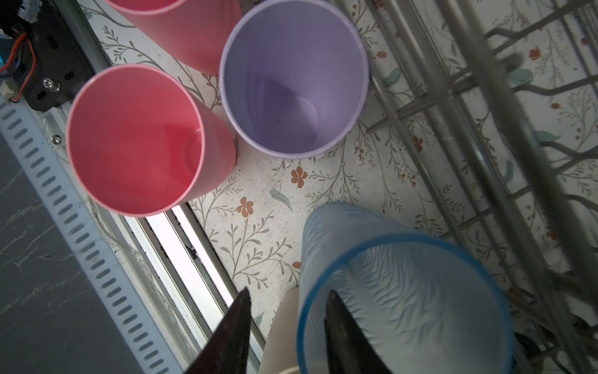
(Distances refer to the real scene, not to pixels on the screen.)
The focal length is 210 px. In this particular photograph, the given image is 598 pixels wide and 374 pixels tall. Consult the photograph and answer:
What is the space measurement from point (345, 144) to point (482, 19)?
173 millimetres

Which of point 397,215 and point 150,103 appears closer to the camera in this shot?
point 150,103

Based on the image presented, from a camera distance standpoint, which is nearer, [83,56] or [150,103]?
[150,103]

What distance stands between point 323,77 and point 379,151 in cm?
9.9

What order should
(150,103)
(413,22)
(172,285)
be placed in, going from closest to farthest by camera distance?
(150,103)
(413,22)
(172,285)

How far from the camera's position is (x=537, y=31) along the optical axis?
0.203 meters

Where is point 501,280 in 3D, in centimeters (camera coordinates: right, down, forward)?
(21.9, 9.3, 21.5)

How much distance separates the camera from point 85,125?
4.89 inches

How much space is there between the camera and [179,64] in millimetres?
215

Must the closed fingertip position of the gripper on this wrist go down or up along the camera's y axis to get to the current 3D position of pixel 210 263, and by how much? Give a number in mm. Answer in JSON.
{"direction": "down", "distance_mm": 29}

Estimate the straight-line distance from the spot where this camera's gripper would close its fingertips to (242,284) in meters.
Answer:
0.149

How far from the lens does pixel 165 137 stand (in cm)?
18.7

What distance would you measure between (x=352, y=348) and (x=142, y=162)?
0.180 m

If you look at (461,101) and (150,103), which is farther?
(461,101)

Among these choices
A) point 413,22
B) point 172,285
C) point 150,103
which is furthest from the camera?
point 172,285

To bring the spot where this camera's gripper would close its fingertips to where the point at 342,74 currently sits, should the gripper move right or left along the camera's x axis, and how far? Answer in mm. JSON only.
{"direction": "right", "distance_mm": 32}

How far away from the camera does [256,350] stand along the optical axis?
0.228 metres

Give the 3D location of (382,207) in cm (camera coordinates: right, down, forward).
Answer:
(9.6, 2.3, 21.7)

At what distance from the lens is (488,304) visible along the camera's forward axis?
85 mm

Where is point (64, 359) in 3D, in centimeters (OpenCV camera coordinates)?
(-24.9, 18.2, 23.1)

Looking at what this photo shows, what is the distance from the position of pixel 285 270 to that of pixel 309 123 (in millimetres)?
145

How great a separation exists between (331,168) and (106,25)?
10.64 inches

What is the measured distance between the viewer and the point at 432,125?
0.210 metres

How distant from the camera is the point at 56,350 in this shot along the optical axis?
23.1cm

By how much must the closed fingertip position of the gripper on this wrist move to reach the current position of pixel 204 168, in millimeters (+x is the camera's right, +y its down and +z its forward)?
(-51, -59, 28)

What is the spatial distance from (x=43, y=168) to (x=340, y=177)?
0.315 m

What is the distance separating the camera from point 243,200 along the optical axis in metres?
0.221
